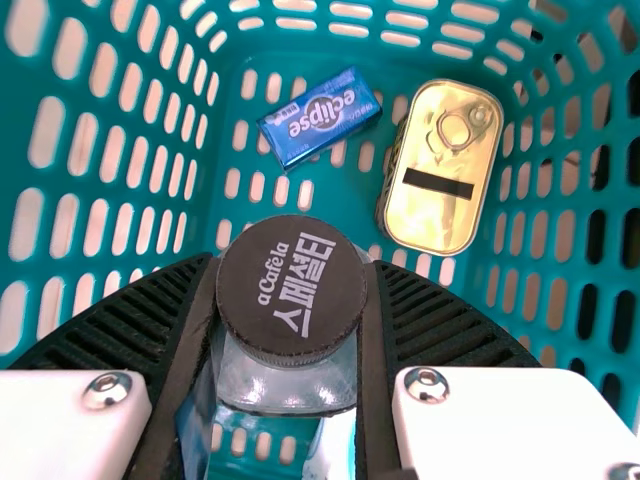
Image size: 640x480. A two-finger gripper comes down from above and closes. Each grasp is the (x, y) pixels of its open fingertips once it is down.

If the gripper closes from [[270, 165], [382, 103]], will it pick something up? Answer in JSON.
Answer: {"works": false, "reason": "blocked"}

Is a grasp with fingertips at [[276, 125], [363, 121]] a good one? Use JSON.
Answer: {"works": false, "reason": "too_narrow"}

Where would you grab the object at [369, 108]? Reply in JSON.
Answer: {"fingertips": [[297, 85], [341, 161]]}

